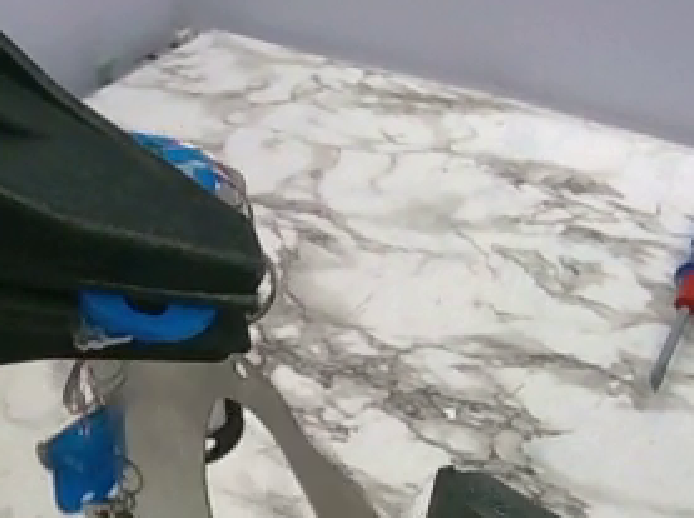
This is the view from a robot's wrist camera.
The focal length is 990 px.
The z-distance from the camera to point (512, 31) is 77.6 cm.
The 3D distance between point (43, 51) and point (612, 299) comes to 54.5 cm.
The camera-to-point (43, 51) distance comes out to 87.0 cm.
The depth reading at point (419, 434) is 50.6 cm.
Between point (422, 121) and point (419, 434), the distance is 33.3 cm.
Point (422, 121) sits 77.7 cm from the camera.
